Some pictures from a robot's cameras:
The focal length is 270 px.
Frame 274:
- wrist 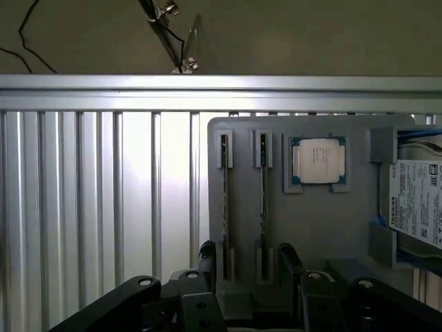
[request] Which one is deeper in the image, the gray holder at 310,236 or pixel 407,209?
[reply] gray holder at 310,236
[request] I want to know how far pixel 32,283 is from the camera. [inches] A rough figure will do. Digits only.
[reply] 11
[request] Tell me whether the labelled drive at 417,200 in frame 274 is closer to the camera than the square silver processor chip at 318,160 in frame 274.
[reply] yes
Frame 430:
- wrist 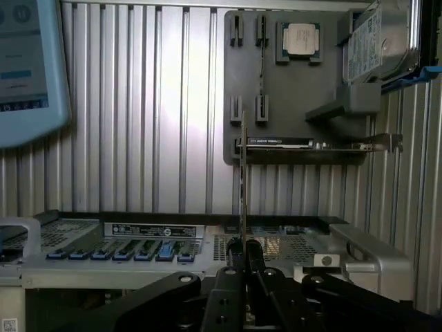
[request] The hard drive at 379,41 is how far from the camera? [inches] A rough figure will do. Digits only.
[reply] 11
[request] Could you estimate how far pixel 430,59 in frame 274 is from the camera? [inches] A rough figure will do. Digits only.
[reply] 44
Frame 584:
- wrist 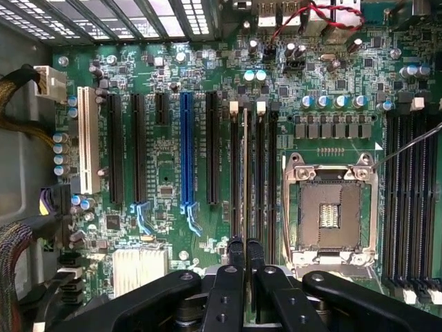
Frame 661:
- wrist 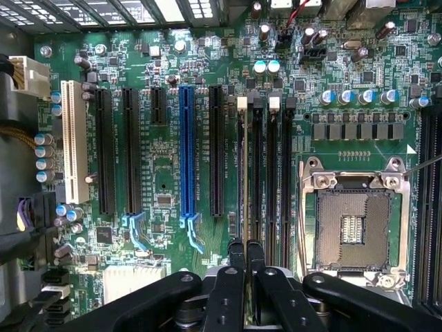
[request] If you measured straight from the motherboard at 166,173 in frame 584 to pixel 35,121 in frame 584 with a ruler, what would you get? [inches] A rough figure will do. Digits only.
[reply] 4
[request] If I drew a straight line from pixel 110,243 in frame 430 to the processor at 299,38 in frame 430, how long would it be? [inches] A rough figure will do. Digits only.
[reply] 15
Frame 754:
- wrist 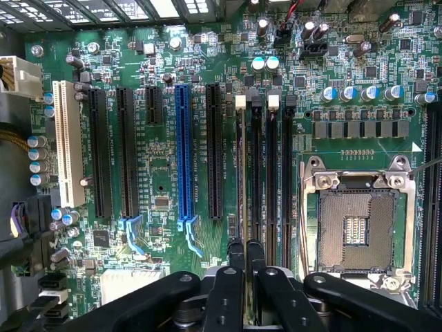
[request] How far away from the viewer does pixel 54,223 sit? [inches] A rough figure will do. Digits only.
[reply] 8
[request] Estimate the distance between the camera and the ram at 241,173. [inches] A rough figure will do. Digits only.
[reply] 7
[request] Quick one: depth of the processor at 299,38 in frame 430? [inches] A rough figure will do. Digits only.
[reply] 14
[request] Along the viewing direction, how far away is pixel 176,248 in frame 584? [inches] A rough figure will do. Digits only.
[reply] 9
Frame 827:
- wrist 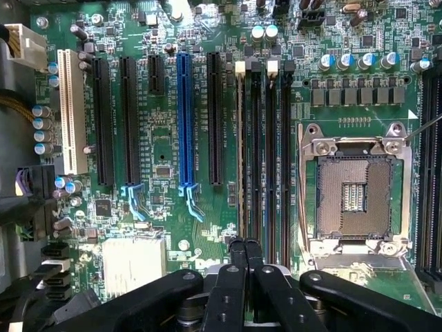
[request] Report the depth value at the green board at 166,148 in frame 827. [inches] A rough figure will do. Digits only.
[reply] 8
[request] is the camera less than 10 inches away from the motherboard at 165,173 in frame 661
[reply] yes
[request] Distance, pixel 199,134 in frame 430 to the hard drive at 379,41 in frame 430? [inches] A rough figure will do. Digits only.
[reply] 10
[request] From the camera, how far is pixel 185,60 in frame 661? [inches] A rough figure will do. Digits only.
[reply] 8
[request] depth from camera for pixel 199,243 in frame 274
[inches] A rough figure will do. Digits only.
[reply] 11
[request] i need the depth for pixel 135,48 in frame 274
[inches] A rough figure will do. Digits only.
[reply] 44
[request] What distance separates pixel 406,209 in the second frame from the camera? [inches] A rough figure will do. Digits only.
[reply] 16
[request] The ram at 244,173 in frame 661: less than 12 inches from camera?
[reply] yes
